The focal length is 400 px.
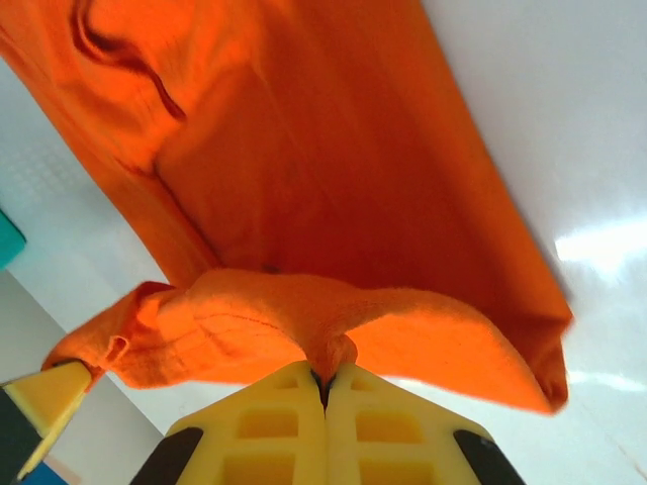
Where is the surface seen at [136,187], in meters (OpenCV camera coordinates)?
(-0.125, -0.037, 0.268)

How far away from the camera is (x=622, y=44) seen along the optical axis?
0.119 metres

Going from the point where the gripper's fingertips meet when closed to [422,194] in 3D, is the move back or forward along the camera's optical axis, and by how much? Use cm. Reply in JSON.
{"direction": "forward", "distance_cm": 8.3}

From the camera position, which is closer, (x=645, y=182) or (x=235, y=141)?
(x=645, y=182)

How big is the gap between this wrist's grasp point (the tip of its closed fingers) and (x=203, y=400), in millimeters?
441

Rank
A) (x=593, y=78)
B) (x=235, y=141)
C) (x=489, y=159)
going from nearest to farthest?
(x=593, y=78) < (x=489, y=159) < (x=235, y=141)

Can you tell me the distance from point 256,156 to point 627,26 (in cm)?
15.9

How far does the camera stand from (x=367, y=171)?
0.184 metres

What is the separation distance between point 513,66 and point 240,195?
0.511ft

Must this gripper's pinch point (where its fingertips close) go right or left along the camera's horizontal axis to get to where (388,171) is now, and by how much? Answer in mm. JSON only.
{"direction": "right", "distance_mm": 29}

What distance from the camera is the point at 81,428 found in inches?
25.94

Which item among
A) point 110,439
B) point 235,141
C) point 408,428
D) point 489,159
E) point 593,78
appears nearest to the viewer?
point 408,428

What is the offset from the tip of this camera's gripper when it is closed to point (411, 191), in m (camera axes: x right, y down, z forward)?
(0.039, -0.057, 0.084)

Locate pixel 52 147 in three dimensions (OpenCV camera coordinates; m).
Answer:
(-0.217, -0.077, 0.316)

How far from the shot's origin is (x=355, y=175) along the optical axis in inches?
7.42

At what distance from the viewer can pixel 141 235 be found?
11.95 inches

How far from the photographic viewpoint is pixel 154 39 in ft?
0.630

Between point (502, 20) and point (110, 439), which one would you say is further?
point (110, 439)

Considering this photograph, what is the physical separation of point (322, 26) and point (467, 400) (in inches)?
8.71

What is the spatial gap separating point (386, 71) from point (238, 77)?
0.251 feet

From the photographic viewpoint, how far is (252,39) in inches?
6.77

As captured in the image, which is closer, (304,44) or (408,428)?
(408,428)

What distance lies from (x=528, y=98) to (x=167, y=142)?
0.632 feet

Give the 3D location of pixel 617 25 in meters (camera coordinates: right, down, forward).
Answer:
(0.088, -0.064, 0.117)

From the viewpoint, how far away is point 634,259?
15.1cm

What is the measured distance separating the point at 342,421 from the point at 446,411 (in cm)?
1.9

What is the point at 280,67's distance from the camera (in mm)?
175
